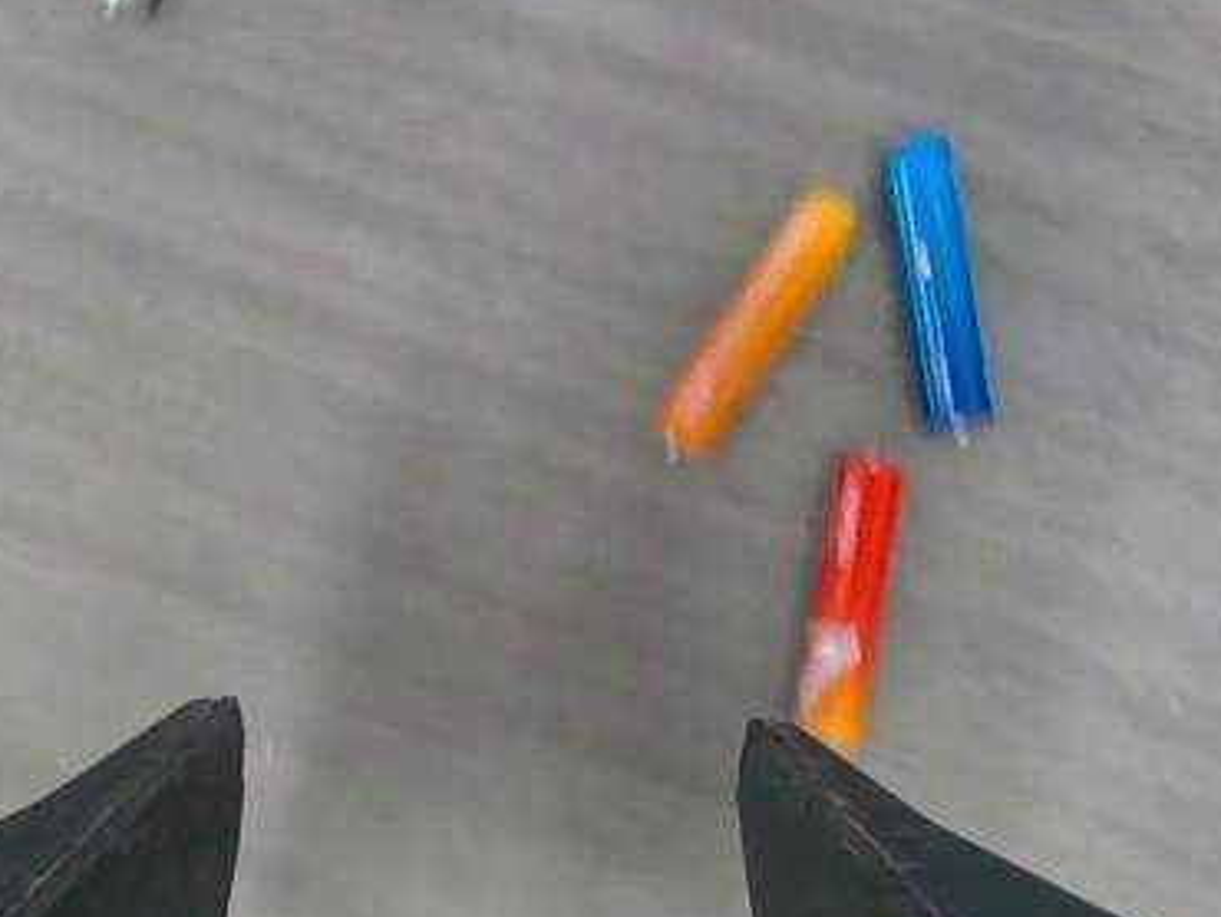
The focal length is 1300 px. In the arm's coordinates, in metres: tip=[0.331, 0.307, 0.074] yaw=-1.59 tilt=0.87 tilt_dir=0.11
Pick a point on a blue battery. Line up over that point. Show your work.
Blue battery: at (942, 301)
Where the gripper would land: (544, 700)
Error right in the image ≈ 0.059 m
Error up in the image ≈ 0.059 m
Image right, in the arm's axes = (cos(yaw), sin(yaw)) = (cos(-1.59), sin(-1.59)) = (-0.019, -1.000)
Image up, in the arm's axes = (-sin(yaw), cos(yaw)) = (1.000, -0.019)
Move = error right × image right + error up × image up = 0.059 × (-0.019, -1.000) + 0.059 × (1.000, -0.019) = (0.058, -0.060) m
Target = tip + move = (0.331, 0.307) + (0.058, -0.060) = (0.389, 0.247) m
Length of the move = √(0.058² + (-0.060)²) = 0.083 m
Lined up already (within 0.02 m)? 0.083 ≥ 0.02, so no
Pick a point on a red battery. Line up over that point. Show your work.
Red battery: at (869, 483)
Where the gripper would land: (544, 700)
Error right in the image ≈ 0.048 m
Error up in the image ≈ 0.033 m
Image right, in the arm's axes = (cos(yaw), sin(yaw)) = (cos(-1.59), sin(-1.59)) = (-0.019, -1.000)
Image up, in the arm's axes = (-sin(yaw), cos(yaw)) = (1.000, -0.019)
Move = error right × image right + error up × image up = 0.048 × (-0.019, -1.000) + 0.033 × (1.000, -0.019) = (0.032, -0.049) m
Target = tip + move = (0.331, 0.307) + (0.032, -0.049) = (0.363, 0.258) m
Length of the move = √(0.032² + (-0.049)²) = 0.059 m
Lined up already (within 0.02 m)? 0.059 ≥ 0.02, so no
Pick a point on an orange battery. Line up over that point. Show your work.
Orange battery: at (810, 245)
Where the gripper would land: (544, 700)
Error right in the image ≈ 0.040 m
Error up in the image ≈ 0.068 m
Image right, in the arm's axes = (cos(yaw), sin(yaw)) = (cos(-1.59), sin(-1.59)) = (-0.019, -1.000)
Image up, in the arm's axes = (-sin(yaw), cos(yaw)) = (1.000, -0.019)
Move = error right × image right + error up × image up = 0.040 × (-0.019, -1.000) + 0.068 × (1.000, -0.019) = (0.067, -0.041) m
Target = tip + move = (0.331, 0.307) + (0.067, -0.041) = (0.398, 0.266) m
Length of the move = √(0.067² + (-0.041)²) = 0.079 m
Lined up already (within 0.02 m)? 0.079 ≥ 0.02, so no
